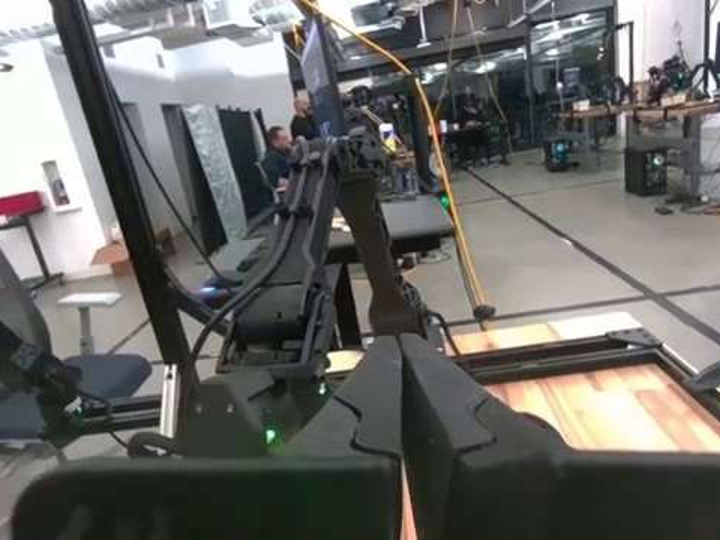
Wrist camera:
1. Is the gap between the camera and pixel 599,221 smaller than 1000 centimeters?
yes
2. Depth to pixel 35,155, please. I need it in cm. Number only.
523.6
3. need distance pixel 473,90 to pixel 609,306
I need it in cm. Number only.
429.7
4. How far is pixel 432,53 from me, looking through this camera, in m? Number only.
6.008
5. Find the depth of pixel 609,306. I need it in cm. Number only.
286.7
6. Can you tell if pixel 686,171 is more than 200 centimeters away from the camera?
yes
